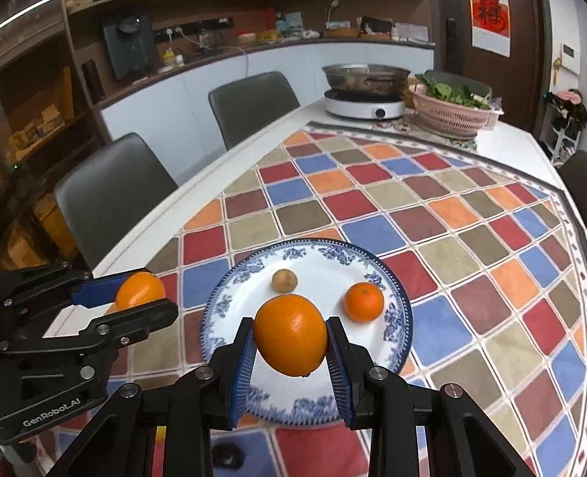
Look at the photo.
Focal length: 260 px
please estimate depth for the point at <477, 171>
43.9 cm.

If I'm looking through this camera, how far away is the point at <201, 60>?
91.7 cm.

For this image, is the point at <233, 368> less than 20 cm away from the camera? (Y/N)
Y.

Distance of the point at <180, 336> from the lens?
26.3 cm.

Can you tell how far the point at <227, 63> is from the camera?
103.7 cm.

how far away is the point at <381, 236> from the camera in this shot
33.7 cm.

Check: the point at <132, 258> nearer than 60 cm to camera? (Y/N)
Y.

